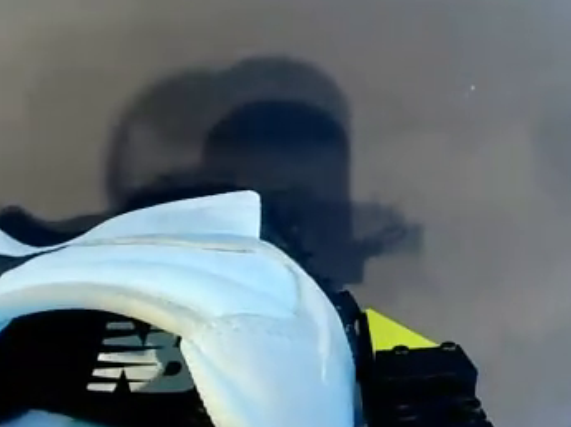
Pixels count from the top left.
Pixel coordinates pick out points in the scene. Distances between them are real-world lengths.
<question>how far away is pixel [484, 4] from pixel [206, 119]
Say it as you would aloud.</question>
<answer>seventeen centimetres</answer>
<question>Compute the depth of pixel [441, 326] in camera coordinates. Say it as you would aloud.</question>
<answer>eighteen centimetres</answer>
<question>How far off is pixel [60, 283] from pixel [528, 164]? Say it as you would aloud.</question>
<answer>twenty-two centimetres</answer>
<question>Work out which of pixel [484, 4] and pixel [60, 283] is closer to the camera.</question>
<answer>pixel [60, 283]</answer>
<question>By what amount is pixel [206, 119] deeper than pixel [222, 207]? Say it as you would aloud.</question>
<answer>four centimetres</answer>
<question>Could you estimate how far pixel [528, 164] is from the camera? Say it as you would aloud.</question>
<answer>seventeen centimetres</answer>
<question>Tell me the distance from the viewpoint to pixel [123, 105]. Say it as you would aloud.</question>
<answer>sixteen centimetres</answer>
